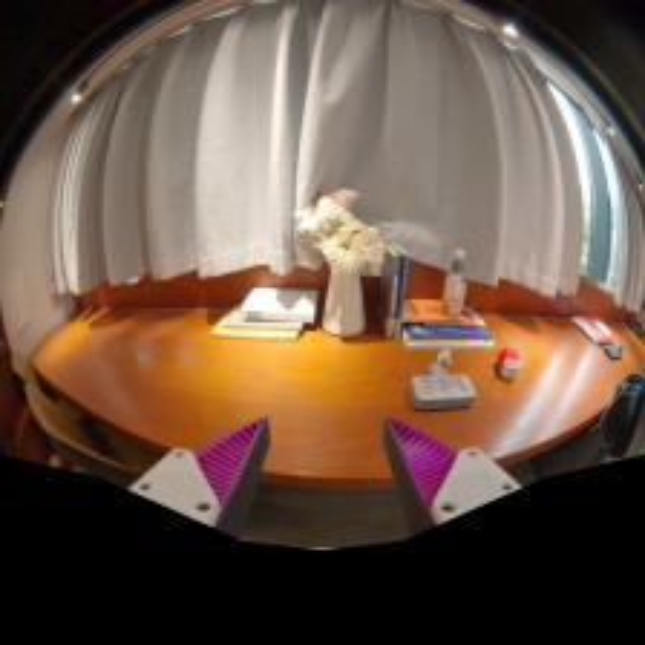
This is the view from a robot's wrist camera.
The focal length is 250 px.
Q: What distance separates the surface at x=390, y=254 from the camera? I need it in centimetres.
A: 63.9 cm.
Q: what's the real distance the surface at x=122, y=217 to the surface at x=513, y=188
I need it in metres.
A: 1.442 m.
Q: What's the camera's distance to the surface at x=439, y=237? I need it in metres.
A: 0.720 m.
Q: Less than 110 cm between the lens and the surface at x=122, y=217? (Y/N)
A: Y.
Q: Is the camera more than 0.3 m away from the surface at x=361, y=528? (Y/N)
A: Y.
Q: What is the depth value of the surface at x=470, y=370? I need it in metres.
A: 0.547 m.
